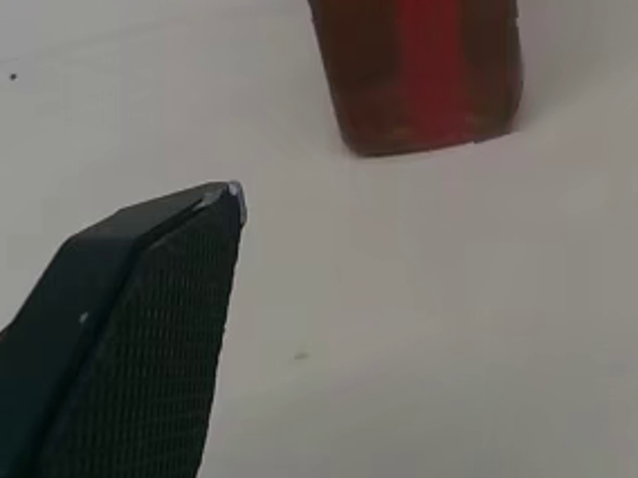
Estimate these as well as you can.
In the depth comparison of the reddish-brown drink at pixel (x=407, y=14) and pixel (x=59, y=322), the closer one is pixel (x=59, y=322).
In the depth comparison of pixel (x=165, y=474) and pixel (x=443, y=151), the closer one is pixel (x=165, y=474).
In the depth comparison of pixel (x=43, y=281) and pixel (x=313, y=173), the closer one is pixel (x=43, y=281).
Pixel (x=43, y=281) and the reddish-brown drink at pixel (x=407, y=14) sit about 12.2cm from each other.
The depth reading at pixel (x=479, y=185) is 19.2cm.
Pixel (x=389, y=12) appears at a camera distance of 18.1cm.
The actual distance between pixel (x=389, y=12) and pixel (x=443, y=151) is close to 3.7cm.
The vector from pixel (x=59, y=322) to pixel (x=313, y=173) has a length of 13.7cm.
